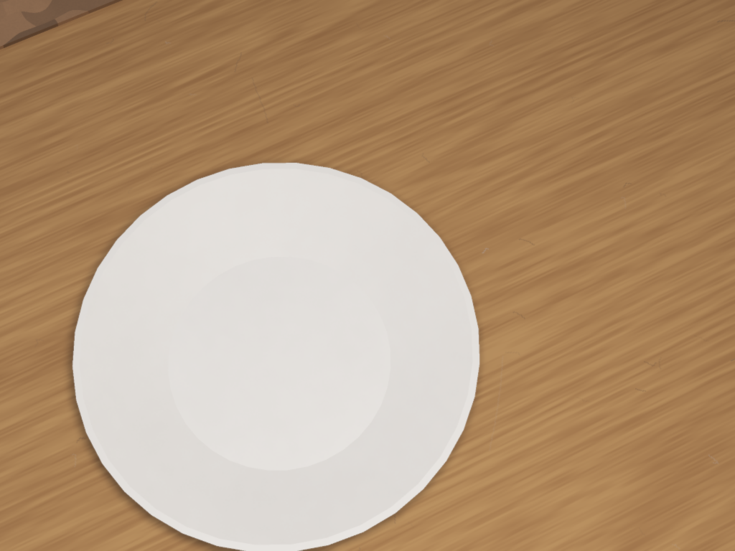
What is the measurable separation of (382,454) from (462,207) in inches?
4.98

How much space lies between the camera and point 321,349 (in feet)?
1.948

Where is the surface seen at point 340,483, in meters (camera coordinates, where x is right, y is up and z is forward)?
(-0.012, -0.089, 0.567)

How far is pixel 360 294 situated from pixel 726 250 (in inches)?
6.75

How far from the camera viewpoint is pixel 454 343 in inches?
22.76

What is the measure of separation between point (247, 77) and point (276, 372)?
0.152 m

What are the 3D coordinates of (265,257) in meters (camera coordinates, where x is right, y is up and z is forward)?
(-0.047, 0.008, 0.609)

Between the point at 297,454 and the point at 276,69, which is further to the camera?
the point at 276,69

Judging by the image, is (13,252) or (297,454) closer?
(297,454)

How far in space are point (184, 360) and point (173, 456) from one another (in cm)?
4.6

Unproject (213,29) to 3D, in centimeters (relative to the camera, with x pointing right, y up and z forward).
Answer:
(-7.6, 12.2, 65.6)

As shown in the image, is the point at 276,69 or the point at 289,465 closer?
the point at 289,465

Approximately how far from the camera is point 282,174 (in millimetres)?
603

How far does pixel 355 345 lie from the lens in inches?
23.39

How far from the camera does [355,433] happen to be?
58.0cm

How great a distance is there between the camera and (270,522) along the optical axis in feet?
1.816

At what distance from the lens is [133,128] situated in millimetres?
637

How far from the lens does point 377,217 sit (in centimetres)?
60.0

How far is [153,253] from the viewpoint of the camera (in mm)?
596

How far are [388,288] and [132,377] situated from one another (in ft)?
0.397

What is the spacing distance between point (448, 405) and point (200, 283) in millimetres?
128
